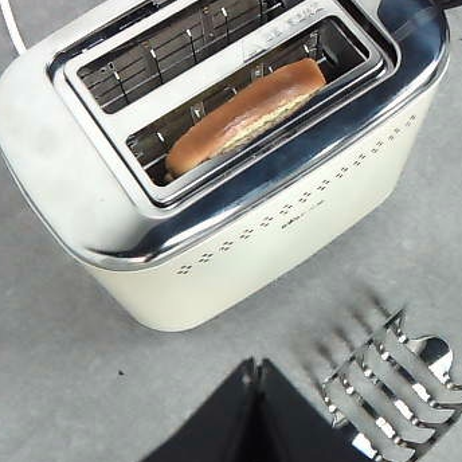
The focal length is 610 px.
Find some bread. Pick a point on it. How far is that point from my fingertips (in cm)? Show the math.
Where the fingertips would meet: at (260, 402), depth ≈ 12.3 cm
Bread: at (277, 94), depth ≈ 32.5 cm
Ahead = object depth − fingertip depth = 32.5 − 12.3 = 20.2 cm
Right of the fingertips ≈ 1.0 cm
Down from the fingertips ≈ -11.6 cm
Total distance = √(ahead² + right² + down²) = √(20.2² + 1.0² + (-11.6)²) = 23.3 cm
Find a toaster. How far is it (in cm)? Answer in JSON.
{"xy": [91, 108], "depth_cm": 33.1}
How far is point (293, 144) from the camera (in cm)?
32.4
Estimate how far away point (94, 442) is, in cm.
45.2
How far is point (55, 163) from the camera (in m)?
0.320
